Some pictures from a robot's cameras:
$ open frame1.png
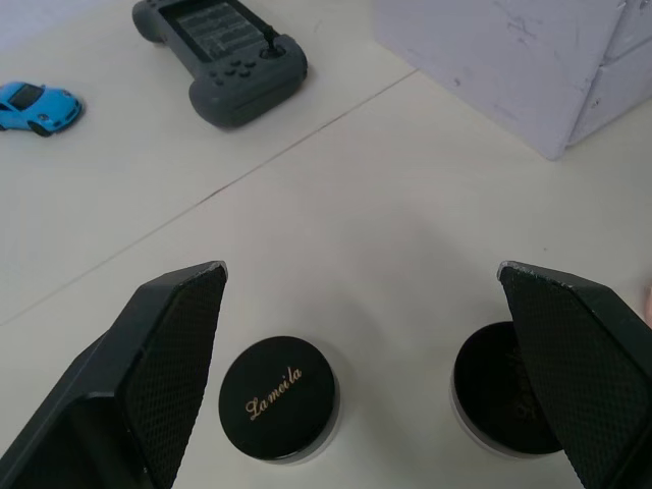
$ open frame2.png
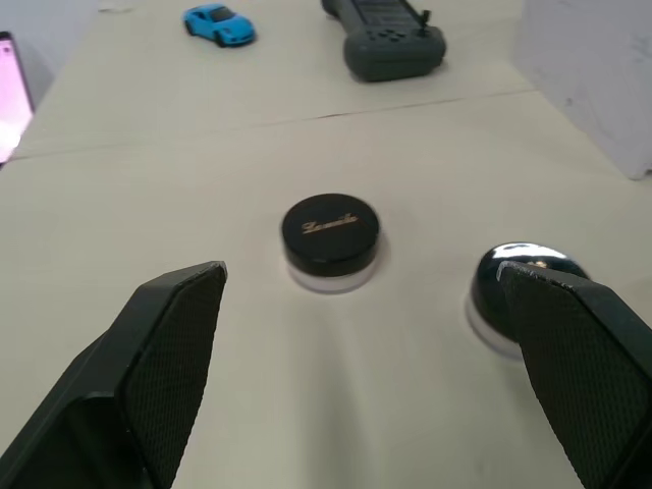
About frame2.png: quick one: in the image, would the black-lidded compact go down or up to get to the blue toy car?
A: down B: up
B
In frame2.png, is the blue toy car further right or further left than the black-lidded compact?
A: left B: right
A
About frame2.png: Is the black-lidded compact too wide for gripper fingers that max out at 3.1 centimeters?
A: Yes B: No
A
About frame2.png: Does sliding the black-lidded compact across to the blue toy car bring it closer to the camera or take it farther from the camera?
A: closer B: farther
B
